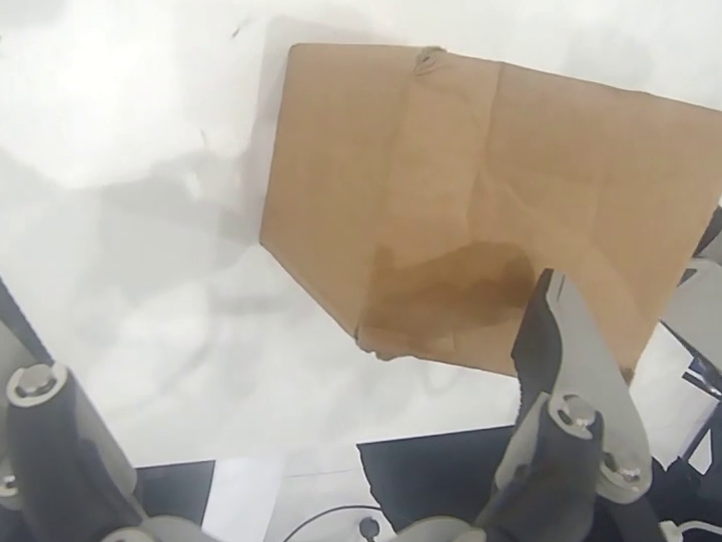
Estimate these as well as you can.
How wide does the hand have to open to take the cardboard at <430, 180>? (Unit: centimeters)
7.8 cm
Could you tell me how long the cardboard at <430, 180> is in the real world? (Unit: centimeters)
12.9 cm
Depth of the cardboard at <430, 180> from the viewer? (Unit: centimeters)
11.2 cm
